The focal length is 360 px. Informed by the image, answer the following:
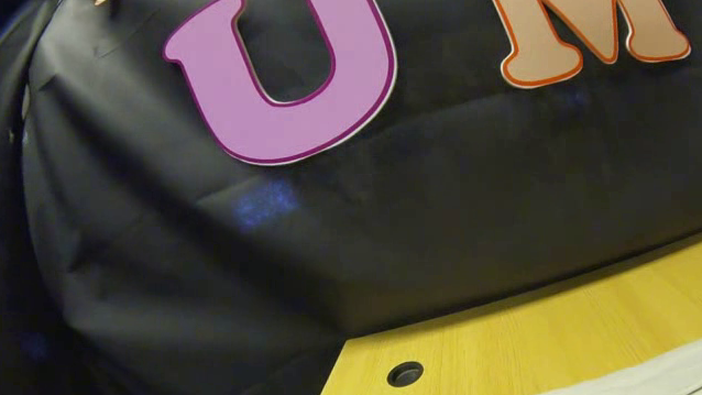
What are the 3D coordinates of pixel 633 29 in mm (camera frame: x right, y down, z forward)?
(341, -288, 311)

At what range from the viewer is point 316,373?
1.759ft

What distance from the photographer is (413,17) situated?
15.44 inches

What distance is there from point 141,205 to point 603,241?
0.718 m

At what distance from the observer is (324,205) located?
489 millimetres

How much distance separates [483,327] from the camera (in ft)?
1.408

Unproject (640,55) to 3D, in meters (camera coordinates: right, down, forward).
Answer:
(0.358, -0.248, 0.321)

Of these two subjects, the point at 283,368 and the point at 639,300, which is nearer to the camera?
the point at 639,300

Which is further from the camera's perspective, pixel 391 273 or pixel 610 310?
pixel 391 273

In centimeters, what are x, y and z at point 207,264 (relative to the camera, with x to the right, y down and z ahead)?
(-23.6, 10.9, 52.8)

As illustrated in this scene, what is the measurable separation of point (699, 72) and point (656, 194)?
0.244 m

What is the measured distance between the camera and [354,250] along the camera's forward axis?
502 millimetres

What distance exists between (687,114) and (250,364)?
85.6 cm

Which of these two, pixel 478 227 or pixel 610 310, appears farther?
pixel 478 227

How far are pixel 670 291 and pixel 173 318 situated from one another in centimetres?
79.1

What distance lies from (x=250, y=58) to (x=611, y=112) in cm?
48.3

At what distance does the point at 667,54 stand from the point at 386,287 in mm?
584

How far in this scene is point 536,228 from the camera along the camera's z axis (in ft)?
1.405

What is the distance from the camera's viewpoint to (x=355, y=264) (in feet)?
1.659

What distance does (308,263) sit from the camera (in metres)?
0.514

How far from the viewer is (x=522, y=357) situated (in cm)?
33.0
